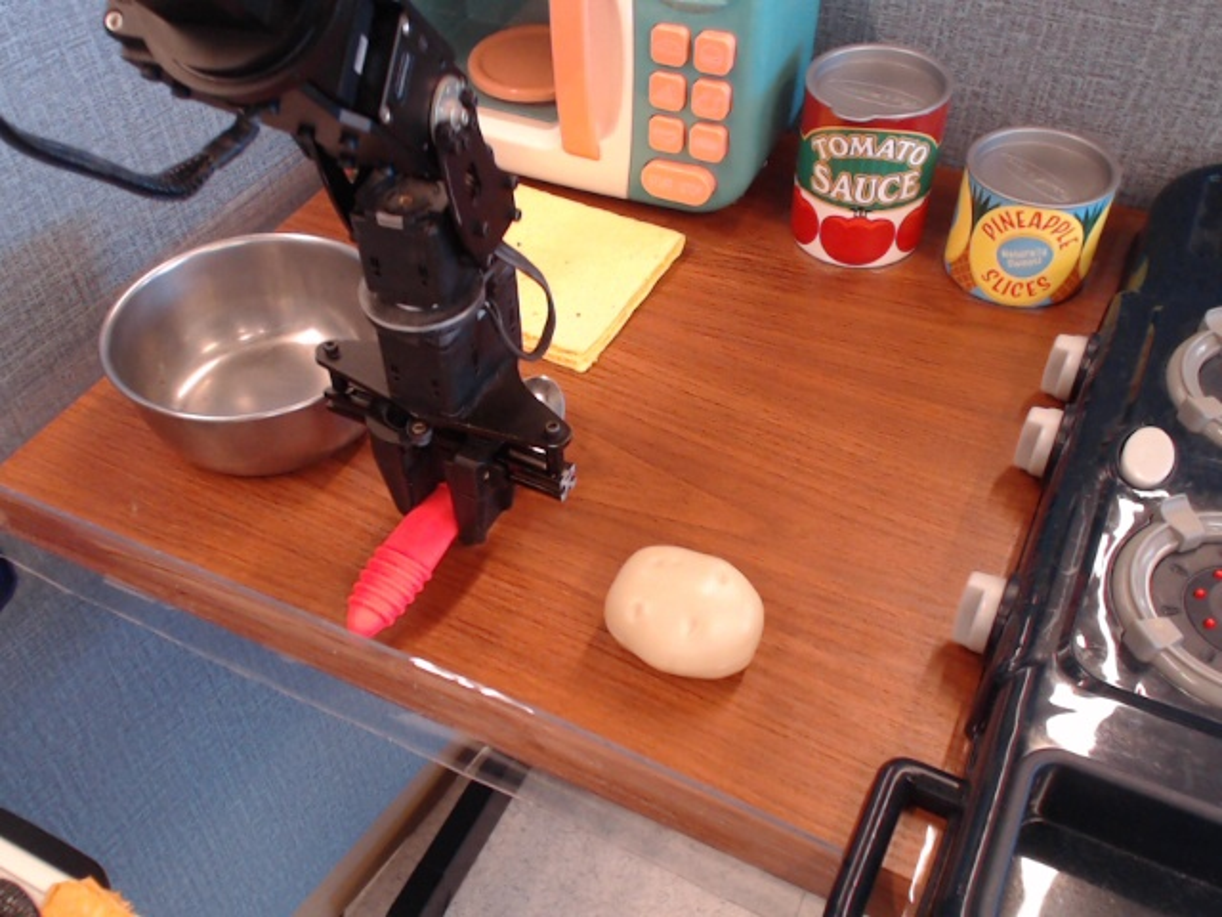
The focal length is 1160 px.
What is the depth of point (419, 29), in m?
0.29
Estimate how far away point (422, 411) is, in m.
0.39
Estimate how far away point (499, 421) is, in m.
0.39
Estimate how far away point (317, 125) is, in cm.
29.2
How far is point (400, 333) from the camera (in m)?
0.36
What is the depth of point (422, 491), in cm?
44.0
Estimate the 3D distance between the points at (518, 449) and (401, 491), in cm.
5.5
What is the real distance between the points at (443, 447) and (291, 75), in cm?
18.8
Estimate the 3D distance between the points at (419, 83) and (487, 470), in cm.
14.2
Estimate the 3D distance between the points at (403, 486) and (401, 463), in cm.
1.3
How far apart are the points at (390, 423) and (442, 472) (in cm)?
4.5
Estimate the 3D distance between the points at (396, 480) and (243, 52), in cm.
21.0
